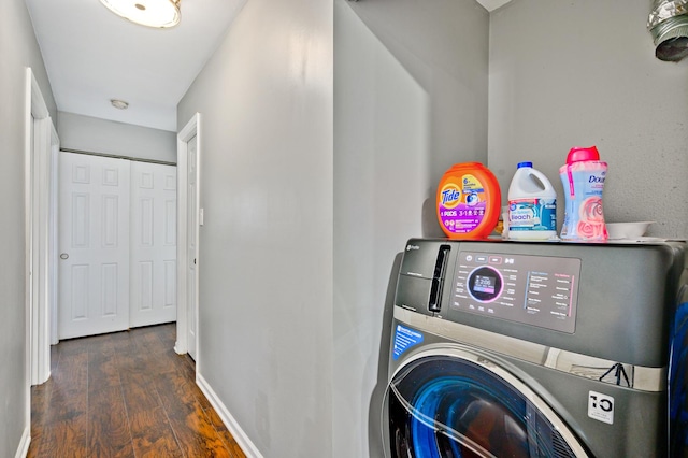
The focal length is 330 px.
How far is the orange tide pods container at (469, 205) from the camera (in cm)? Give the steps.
Edge pixels: (468, 162), (468, 239)
Actual span ≈ 26.8 cm
Span in pixels = 239 − 162 = 77 px
Depth = focal length × actual span / span in pixels = 330 × 26.8 / 77 = 114.9 cm
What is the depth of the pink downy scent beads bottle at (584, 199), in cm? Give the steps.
Edge pixels: (583, 147), (584, 240)
Actual span ≈ 27.0 cm
Span in pixels = √((584 − 583)² + (240 − 147)²) = 93 px
Depth = focal length × actual span / span in pixels = 330 × 27.0 / 93 = 95.8 cm
